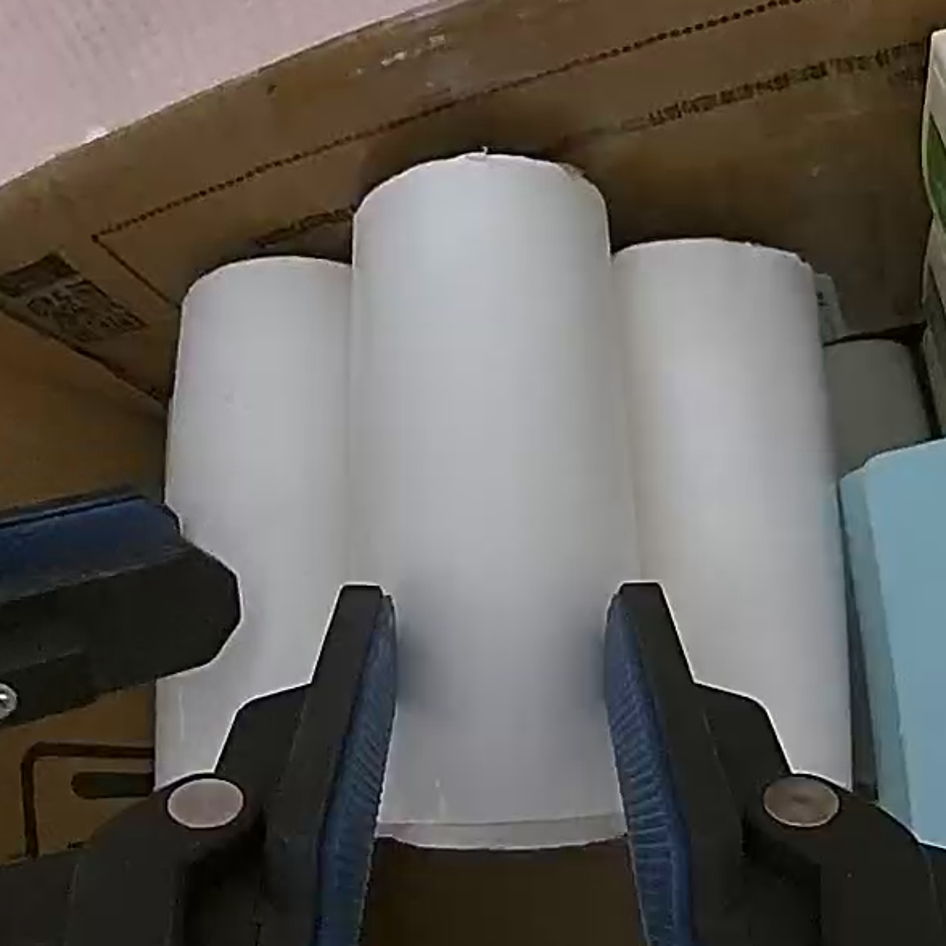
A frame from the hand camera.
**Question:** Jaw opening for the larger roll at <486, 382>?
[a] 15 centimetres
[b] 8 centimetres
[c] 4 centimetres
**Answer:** [c] 4 centimetres

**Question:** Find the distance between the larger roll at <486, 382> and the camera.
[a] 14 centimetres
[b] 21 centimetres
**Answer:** [a] 14 centimetres

